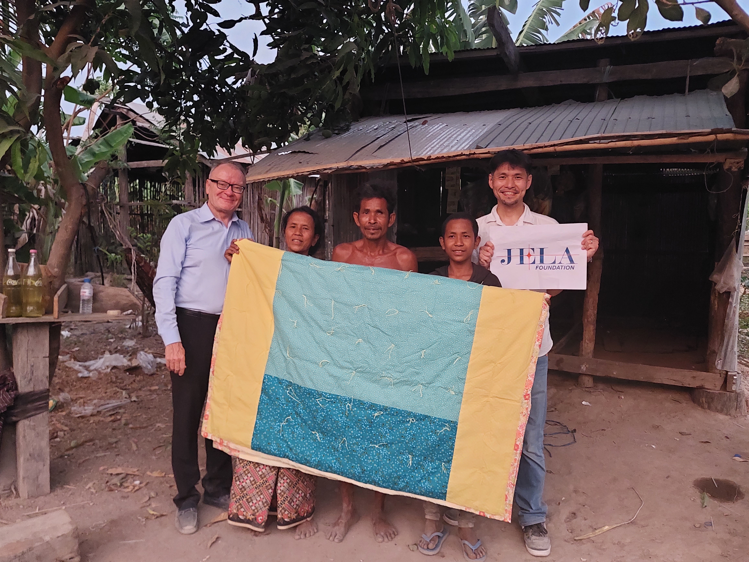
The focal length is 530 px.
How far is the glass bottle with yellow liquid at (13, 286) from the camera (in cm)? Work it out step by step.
Edges: (12, 248), (12, 317)
Actual span: about 38.3 cm
Span in pixels = 317 - 248 = 69 px
Distance = focal length * actual span / span in pixels = 530 * 38.3 / 69 = 294.2 cm
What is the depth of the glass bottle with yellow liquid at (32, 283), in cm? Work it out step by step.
Edges: (31, 249), (33, 317)
Actual span: about 38.1 cm
Span in pixels = sqrt((33 - 31)^2 + (317 - 249)^2) = 68 px
Distance = focal length * actual span / span in pixels = 530 * 38.1 / 68 = 297.0 cm
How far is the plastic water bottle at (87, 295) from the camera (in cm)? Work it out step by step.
Edges: (87, 277), (85, 314)
Actual span: about 21.4 cm
Span in pixels = sqrt((87 - 85)^2 + (314 - 277)^2) = 37 px
Distance = focal length * actual span / span in pixels = 530 * 21.4 / 37 = 306.5 cm
